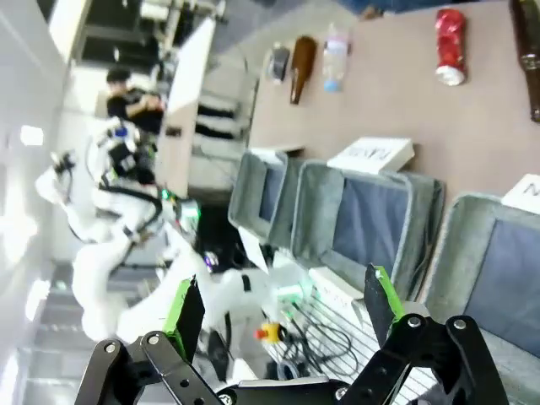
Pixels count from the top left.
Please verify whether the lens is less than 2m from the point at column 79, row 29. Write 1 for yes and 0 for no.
0
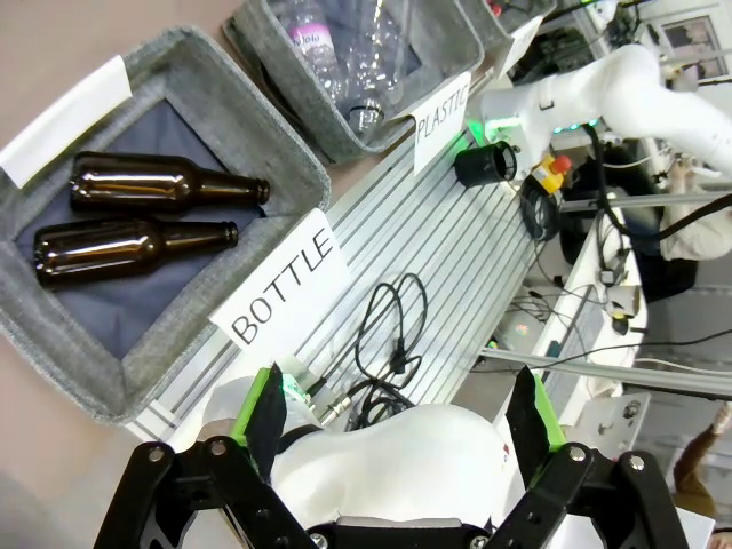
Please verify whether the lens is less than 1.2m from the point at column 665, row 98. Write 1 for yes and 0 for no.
1
